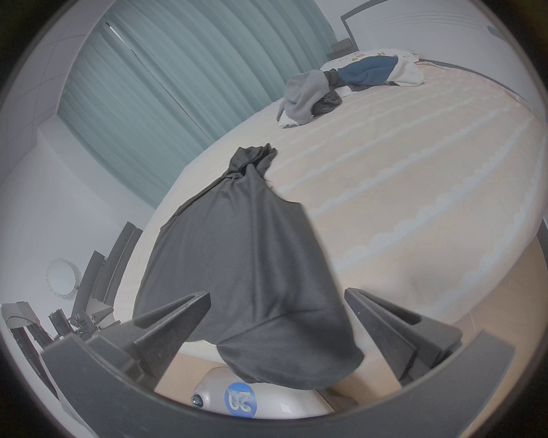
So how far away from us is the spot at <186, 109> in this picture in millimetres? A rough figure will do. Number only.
1175
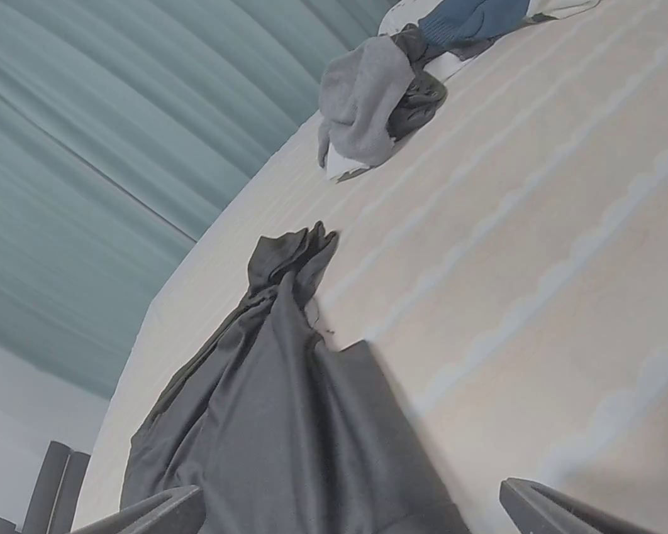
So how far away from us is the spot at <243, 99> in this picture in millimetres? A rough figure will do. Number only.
1428
